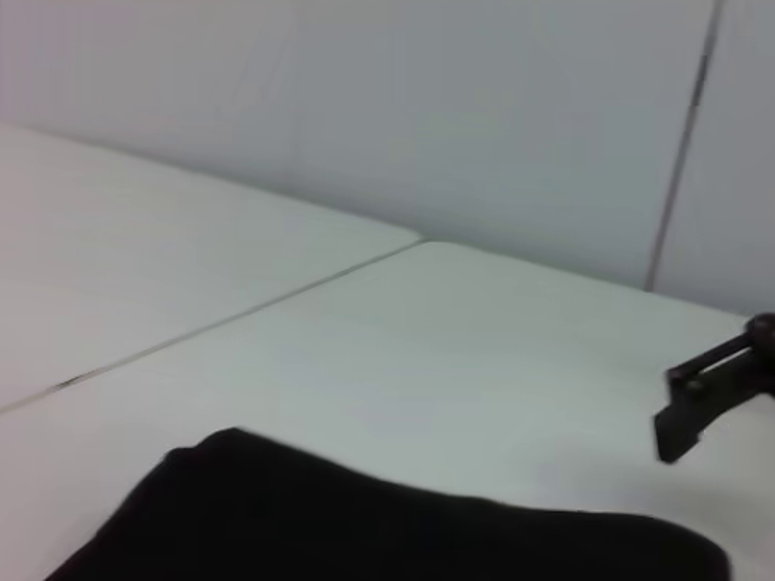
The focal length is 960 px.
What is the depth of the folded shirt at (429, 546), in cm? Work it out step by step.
Physical size ≈ 25.4 cm
Endpoints: (83, 546), (718, 546)
Size in pixels = 718 - 83 = 635 px
Distance = focal length · physical size / size in pixels = 960 · 25.4 / 635 = 38.4 cm
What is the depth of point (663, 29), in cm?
77.1
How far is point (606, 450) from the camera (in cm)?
50.9
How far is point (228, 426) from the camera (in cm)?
47.7
